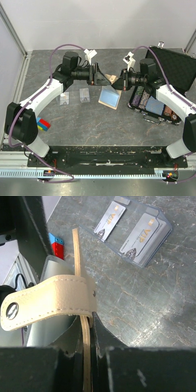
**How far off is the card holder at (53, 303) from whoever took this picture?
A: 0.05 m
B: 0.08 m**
B

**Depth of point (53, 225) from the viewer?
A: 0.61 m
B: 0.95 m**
A

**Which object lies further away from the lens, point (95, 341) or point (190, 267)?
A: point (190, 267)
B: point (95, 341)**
A

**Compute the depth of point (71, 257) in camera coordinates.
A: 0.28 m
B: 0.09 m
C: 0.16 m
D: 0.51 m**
D

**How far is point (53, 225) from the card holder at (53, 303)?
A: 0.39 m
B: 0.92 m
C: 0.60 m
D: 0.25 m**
C

